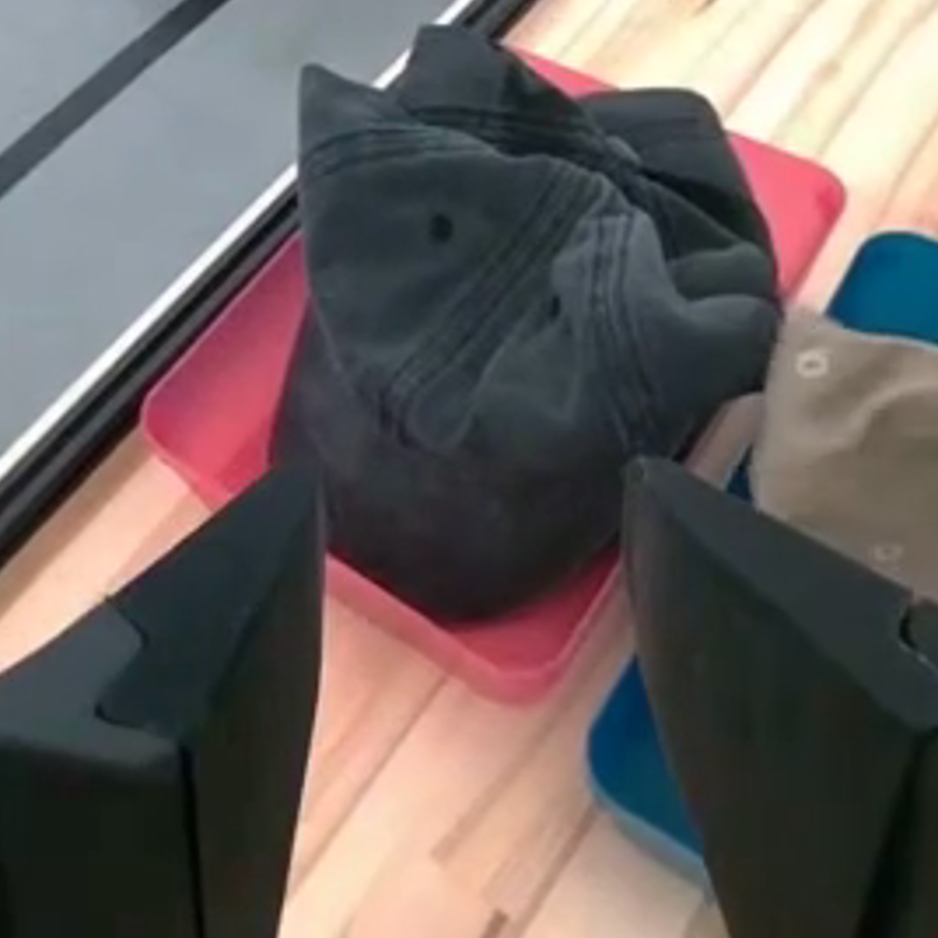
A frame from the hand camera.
Q: If you edit the photo so the beige hat at (922, 439) and the dark hat at (544, 313) trade places, would the dark hat at (544, 313) then be on the right or left of the beige hat at (922, 439)?
[A] right [B] left
A: [A]
Q: From the camera's view, to catch the dark hat at (544, 313) before it topples sideways into the beige hat at (922, 439), put the support on its right or left side?
[A] left [B] right
A: [B]
